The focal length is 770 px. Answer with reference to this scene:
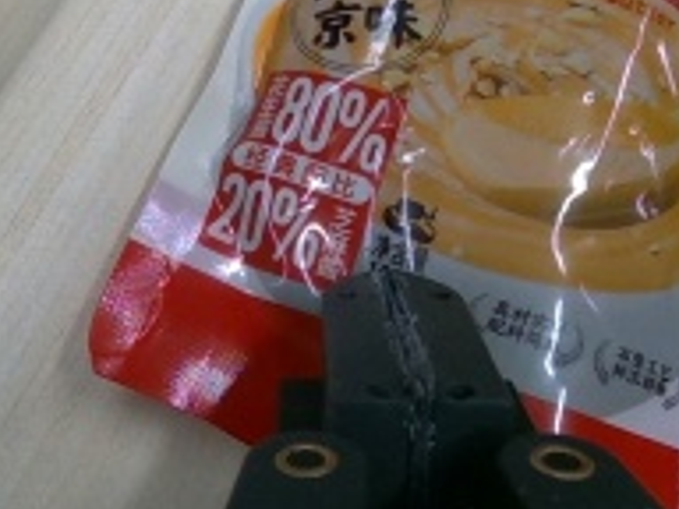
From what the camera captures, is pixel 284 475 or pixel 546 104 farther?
pixel 546 104

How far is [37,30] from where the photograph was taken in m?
0.12

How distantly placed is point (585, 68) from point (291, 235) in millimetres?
49

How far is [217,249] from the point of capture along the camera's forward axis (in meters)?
0.11

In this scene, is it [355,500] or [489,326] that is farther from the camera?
[489,326]

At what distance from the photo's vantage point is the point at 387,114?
0.11 meters

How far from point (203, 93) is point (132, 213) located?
2.3cm

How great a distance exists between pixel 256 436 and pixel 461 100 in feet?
0.18

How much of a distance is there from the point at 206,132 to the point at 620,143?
2.42 inches

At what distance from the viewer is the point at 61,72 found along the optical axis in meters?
0.12

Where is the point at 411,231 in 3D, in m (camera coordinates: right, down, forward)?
(0.009, -0.003, 0.100)

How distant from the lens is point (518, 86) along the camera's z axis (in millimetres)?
111

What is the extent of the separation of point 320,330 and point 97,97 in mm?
57

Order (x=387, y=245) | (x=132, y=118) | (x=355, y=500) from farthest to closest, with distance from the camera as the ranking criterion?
(x=132, y=118)
(x=387, y=245)
(x=355, y=500)

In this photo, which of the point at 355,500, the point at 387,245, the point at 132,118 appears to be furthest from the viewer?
the point at 132,118

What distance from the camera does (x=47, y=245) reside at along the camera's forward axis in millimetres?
112

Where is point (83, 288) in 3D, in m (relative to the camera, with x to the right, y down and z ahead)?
(-0.038, 0.005, 0.111)

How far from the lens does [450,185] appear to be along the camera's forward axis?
108 millimetres

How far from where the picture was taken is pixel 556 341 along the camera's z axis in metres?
0.11

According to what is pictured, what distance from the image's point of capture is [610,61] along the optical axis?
0.11 meters

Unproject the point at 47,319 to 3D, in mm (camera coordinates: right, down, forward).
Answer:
(-42, 10, 109)

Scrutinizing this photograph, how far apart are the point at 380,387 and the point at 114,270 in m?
0.05

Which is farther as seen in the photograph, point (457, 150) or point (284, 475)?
point (457, 150)
